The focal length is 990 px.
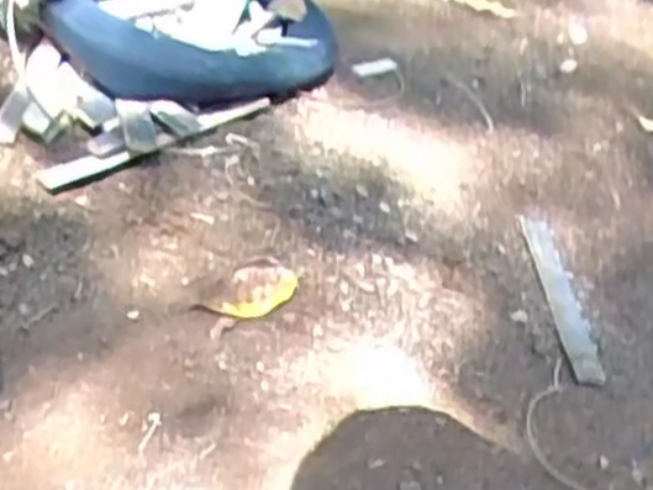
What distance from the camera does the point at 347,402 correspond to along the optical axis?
0.80 metres

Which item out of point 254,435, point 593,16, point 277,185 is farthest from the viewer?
point 593,16

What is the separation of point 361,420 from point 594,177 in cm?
54.7

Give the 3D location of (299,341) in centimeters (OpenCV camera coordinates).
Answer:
(-2.3, 8.2, 84.1)

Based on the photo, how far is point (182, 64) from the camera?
99.0 centimetres

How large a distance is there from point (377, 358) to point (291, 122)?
33.3 cm

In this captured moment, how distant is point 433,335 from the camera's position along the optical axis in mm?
876

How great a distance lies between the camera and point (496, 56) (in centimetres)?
147.6

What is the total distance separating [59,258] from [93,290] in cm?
4.9

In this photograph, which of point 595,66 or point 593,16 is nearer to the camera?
point 595,66

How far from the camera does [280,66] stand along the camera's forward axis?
111.8 cm

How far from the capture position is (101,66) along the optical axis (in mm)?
975

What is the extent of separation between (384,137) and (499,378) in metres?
0.35

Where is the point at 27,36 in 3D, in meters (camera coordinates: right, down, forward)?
(-0.325, -0.227, 1.063)

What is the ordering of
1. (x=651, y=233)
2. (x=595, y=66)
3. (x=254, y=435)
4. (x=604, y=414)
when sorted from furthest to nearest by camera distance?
(x=595, y=66) > (x=651, y=233) > (x=604, y=414) > (x=254, y=435)

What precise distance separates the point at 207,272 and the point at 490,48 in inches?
30.59

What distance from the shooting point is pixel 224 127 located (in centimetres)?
101.8

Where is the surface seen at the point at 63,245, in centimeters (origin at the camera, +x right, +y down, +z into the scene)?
(-23.7, 0.0, 88.1)

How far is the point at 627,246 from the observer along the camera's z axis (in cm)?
108.2

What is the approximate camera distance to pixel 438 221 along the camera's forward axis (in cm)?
101.4

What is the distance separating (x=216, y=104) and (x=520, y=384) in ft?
1.39

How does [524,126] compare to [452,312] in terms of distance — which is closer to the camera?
[452,312]

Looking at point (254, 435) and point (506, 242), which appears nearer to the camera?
point (254, 435)
